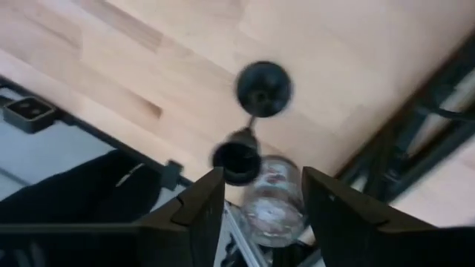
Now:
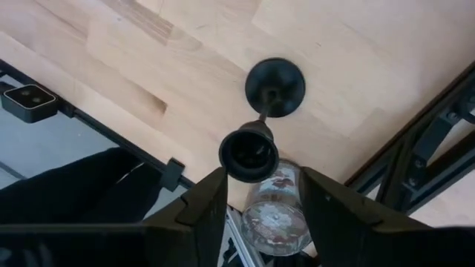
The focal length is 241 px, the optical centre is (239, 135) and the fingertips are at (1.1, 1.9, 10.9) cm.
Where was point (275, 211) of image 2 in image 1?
[270, 205]
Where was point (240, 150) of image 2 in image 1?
[229, 158]
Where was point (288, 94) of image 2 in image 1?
[275, 95]
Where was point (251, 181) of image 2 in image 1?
[241, 184]
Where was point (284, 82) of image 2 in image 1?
[272, 85]
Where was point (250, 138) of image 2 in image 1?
[237, 146]
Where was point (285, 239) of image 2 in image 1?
[280, 231]
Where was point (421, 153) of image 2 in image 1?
[402, 146]
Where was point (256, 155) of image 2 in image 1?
[245, 159]
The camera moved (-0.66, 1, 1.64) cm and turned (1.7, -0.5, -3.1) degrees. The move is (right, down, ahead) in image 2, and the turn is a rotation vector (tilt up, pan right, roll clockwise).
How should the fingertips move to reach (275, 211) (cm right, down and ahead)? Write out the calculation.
In image 1: (270, 205)
Lens distortion: small
With the camera's turn undone = (270, 205) rotated by (-1.7, 0.5, 3.1) degrees = (268, 215)
Shift in x = 268 - 275 = -7 px, too small to triangulate
Estimated depth ≈ 24.8 cm
Right of the camera = (x - centre x) · depth / focal length = (275 - 239) · 24.8 / 241 = 3.7 cm
Down from the camera = (y - centre y) · depth / focal length = (211 - 135) · 24.8 / 241 = 7.8 cm
Offset = (right, down, depth) - fingertips = (3.7, 7.8, 24.8) - (1.1, 1.9, 10.9) = (2.6, 5.9, 13.9) cm
Is that point where the fingertips would close? no
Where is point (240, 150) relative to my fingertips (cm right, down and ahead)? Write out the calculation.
In image 1: (229, 158)
Lens distortion: small
With the camera's turn undone = (229, 158) rotated by (-1.7, 0.5, 3.1) degrees = (230, 165)
Shift in y = 165 - 150 = 15 px
Pixels from centre = 165 - 135 = 30 px
Depth = (focal length · move down - pixels from centre · move ahead) / shift = (241 · 1 - 30 · 1.64) / 15 = (241 - 49.2) / 15 = 191.8 / 15 = 12.8 cm
Right of the camera = (x - centre x) · depth / focal length = (240 - 239) · 12.8 / 241 = 0.1 cm
Down from the camera = (y - centre y) · depth / focal length = (150 - 135) · 12.8 / 241 = 0.8 cm
Offset = (right, down, depth) - fingertips = (0.1, 0.8, 12.8) - (1.1, 1.9, 10.9) = (-1.0, -1.1, 1.9) cm
Is that point where the fingertips would close? no
